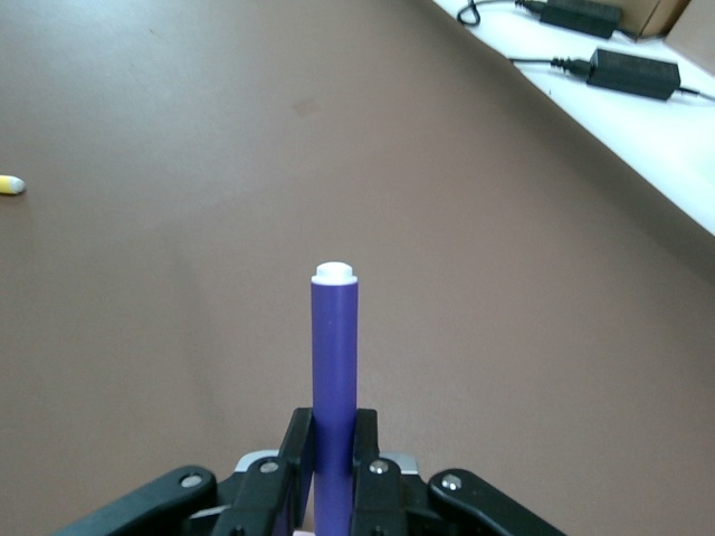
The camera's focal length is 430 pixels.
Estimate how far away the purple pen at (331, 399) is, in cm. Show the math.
Actual span ≈ 1.4 cm
Edges: (313, 399), (355, 399)
Span in the image = 355 - 313 = 42 px
Depth = focal length · actual span / span in the image = 430 · 1.4 / 42 = 14.3 cm
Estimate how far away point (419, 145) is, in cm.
47.5
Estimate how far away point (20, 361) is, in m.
0.326
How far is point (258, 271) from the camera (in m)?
0.379
